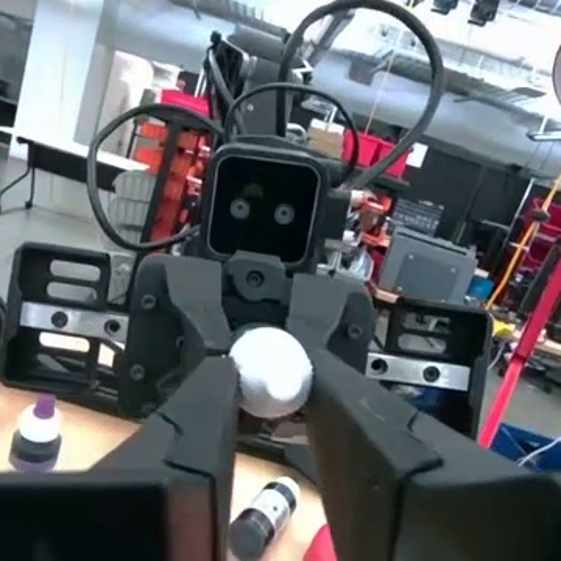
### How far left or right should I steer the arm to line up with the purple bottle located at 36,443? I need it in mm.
138 mm to the left to line up with the purple bottle located at 36,443.

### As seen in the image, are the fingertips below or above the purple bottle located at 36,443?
In the image, the fingertips are above the purple bottle located at 36,443.

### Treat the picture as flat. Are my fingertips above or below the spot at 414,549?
In the picture, the fingertips are above the spot at 414,549.

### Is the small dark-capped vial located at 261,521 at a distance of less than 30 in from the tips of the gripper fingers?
Yes

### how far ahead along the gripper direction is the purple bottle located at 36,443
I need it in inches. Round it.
Around 7 in forward.

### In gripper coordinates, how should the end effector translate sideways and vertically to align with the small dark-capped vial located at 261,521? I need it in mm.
To center the small dark-capped vial located at 261,521 on the tool axis, the gripper moves 22 mm to the right and 268 mm down.

